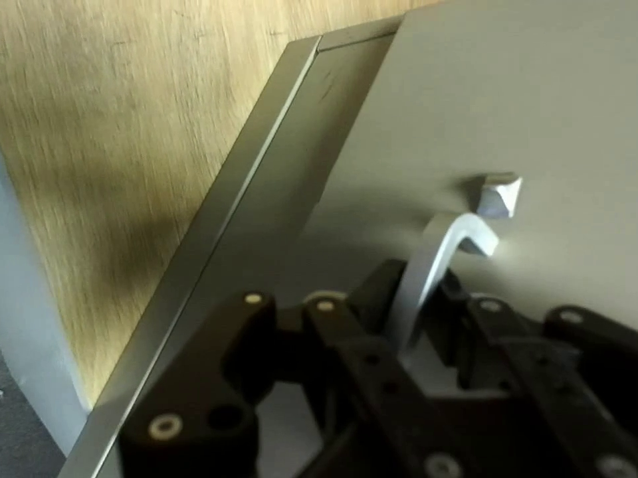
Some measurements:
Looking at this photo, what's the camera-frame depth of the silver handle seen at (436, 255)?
14.3cm

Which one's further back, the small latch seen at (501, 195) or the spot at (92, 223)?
the spot at (92, 223)

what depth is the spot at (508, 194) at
17.7cm

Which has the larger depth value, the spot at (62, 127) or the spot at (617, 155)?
the spot at (62, 127)

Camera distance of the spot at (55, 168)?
28.3cm

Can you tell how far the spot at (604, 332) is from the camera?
11.6cm

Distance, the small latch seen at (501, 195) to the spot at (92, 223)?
24.3cm

